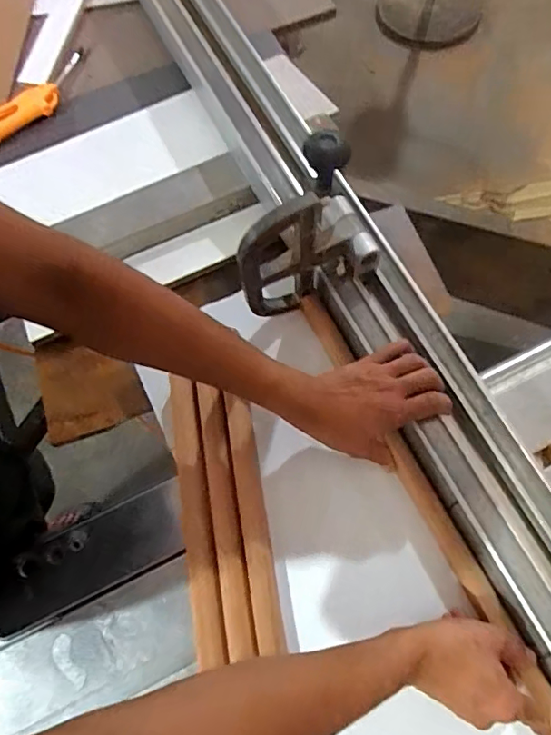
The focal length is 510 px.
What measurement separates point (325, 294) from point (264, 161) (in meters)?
0.19

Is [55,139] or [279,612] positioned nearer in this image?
[279,612]

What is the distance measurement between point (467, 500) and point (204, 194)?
1.634 ft

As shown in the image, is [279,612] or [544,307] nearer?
[279,612]

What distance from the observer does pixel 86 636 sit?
498 millimetres

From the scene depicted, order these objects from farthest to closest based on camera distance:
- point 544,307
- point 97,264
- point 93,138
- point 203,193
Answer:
point 544,307 > point 93,138 > point 203,193 > point 97,264

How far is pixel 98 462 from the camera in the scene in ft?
4.75

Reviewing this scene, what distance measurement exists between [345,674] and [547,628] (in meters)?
0.19

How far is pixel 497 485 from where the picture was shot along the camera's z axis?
47.8 cm

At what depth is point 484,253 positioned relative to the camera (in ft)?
3.99

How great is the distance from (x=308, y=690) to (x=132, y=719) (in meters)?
0.12

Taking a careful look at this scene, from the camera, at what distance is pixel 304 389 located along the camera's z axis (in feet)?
1.57

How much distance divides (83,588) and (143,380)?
0.23 metres

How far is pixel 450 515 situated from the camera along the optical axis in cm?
49.5

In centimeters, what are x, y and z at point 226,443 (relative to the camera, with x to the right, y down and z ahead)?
(-5.3, 8.3, 55.3)

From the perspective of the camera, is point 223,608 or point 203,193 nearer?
point 223,608

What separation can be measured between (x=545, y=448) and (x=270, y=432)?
30.4 cm

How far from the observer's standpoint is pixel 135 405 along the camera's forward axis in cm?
62.3

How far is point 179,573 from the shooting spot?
506 mm

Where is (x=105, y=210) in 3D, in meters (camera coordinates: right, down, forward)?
(-0.227, -0.210, 0.692)

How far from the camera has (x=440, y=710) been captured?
0.47m

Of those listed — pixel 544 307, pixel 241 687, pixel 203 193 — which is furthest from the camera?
pixel 544 307

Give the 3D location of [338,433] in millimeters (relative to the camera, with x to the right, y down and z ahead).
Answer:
(59, 63, 480)
